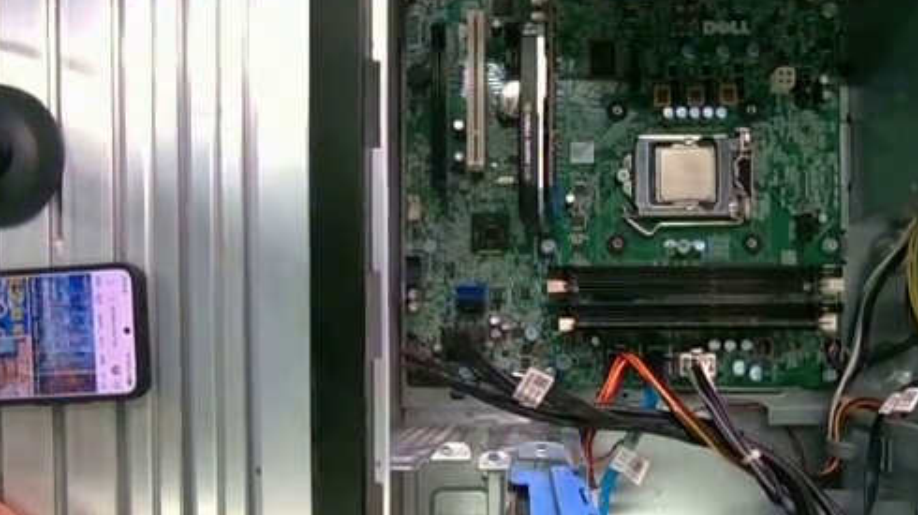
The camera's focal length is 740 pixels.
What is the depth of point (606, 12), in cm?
41.4
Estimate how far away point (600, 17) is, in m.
0.414
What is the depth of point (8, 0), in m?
0.440
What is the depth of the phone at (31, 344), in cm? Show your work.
Real size ≈ 7.8 cm
Endpoints: (28, 269), (34, 402)
Size in the image = √((34 - 28)² + (402 - 269)²) = 133 px
Depth = focal length · real size / size in the image = 740 · 7.8 / 133 = 43.4 cm
